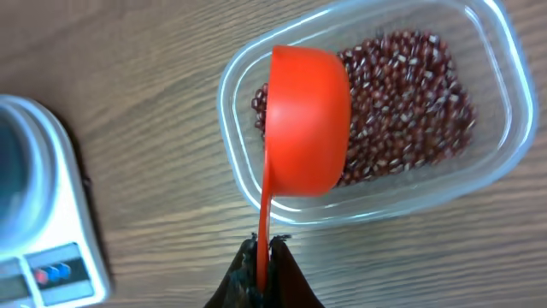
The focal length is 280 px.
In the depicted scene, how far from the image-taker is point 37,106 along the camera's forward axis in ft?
0.884

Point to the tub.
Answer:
(235, 85)

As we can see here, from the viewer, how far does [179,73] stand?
0.255m

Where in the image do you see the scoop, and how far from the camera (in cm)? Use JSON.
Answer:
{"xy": [308, 120], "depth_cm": 9.8}

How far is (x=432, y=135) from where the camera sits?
6.98 inches

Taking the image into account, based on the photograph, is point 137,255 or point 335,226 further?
point 137,255

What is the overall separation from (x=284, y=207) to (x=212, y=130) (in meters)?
0.093

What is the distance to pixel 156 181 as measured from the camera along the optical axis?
0.857 ft

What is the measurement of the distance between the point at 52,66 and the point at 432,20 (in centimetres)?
35.9

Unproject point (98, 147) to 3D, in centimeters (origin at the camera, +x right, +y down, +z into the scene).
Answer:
(-17.2, -0.5, 27.6)

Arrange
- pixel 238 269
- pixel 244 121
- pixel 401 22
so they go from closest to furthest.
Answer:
pixel 238 269, pixel 244 121, pixel 401 22

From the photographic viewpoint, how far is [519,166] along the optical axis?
195 millimetres

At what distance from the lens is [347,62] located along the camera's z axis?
193 mm

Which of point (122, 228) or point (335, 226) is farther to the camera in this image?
point (122, 228)

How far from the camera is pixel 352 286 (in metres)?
0.222

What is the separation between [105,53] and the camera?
27.3 centimetres

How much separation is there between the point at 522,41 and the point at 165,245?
32.9cm

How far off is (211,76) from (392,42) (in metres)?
0.149

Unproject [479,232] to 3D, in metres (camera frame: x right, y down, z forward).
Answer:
(0.152, 0.058, 0.201)
